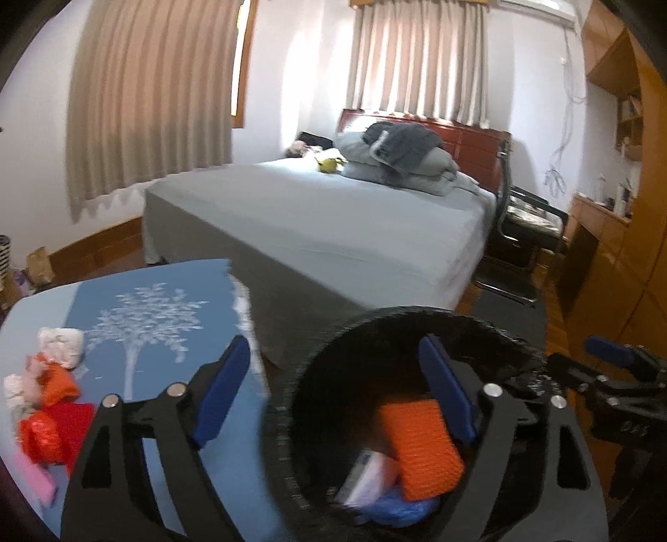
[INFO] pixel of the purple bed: No purple bed in this image.
[INFO] camera-to-white packet at (367, 475) distance: 253mm.
[INFO] the blue-clothed table at (167, 292) observed depth: 338mm.
[INFO] camera-to-black lined trash bin at (317, 367) distance: 250mm.
[INFO] farther object (pixel (470, 342) | pixel (363, 161)): Pixel (363, 161).
[INFO] estimated depth of the black chair: 1185mm.
